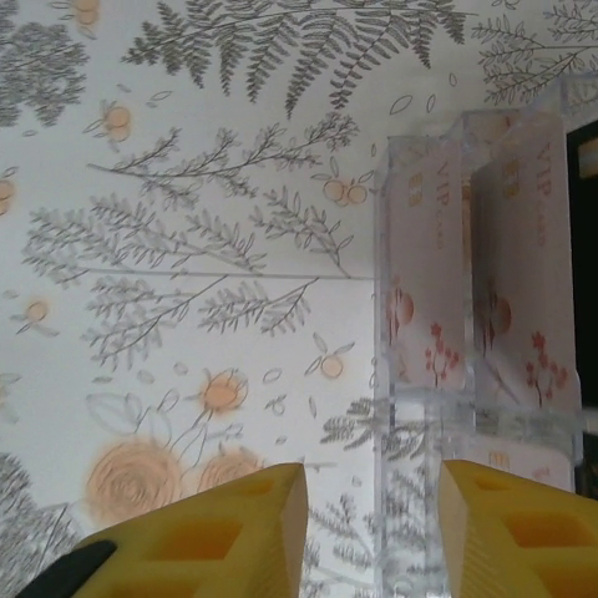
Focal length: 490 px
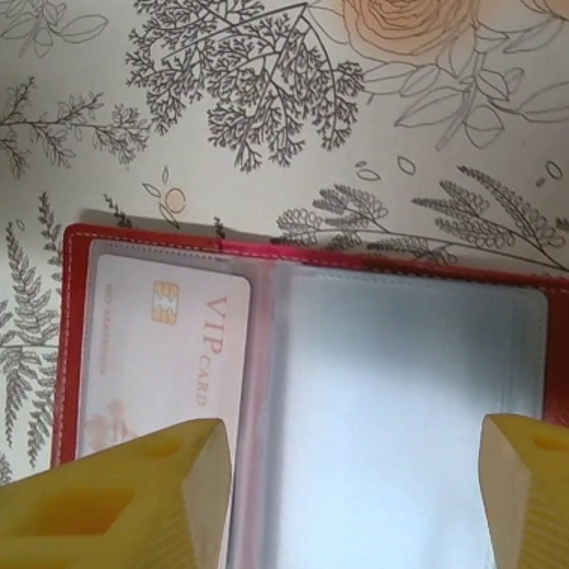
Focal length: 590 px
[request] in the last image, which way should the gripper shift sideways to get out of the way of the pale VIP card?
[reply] right
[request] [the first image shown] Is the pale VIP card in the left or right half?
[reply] right
